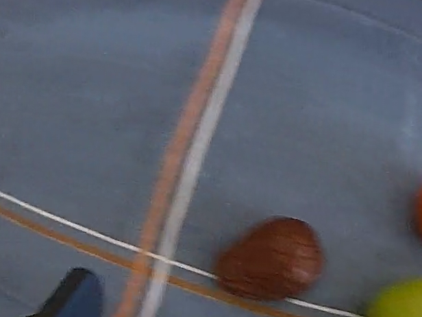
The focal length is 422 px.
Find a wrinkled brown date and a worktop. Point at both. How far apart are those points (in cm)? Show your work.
Wrinkled brown date: at (270, 258), depth: about 16.1 cm
Worktop: at (58, 78), depth: about 20.3 cm
Gap in the image plane: about 13.8 cm
Depth gap = 20.3 - 16.1 = 4.2 cm
Distance = sqrt(gap in the image plane^2 + depth gap^2) = sqrt(13.8^2 + 4.2^2) = 14.4 cm
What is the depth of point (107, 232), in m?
0.18
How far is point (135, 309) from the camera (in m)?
0.16
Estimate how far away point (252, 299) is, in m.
0.17
